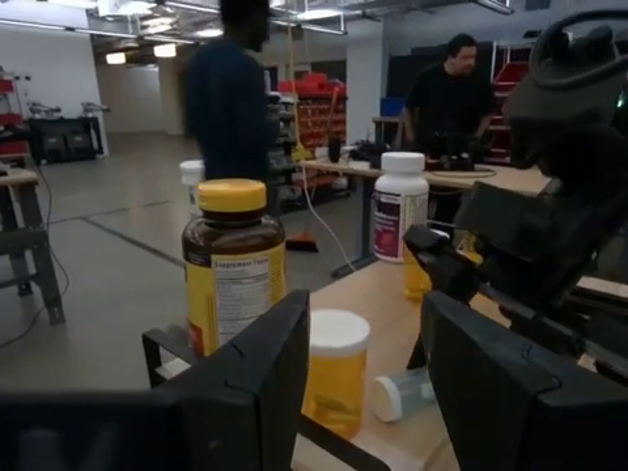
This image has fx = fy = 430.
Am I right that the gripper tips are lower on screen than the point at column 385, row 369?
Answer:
no
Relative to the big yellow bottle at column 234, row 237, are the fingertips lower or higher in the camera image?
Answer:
lower
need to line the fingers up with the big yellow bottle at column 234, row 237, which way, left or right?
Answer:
left
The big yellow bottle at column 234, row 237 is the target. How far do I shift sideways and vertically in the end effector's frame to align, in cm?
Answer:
left 7.6 cm, then down 3.8 cm
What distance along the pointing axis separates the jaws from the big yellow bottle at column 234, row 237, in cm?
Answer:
~16.5 cm
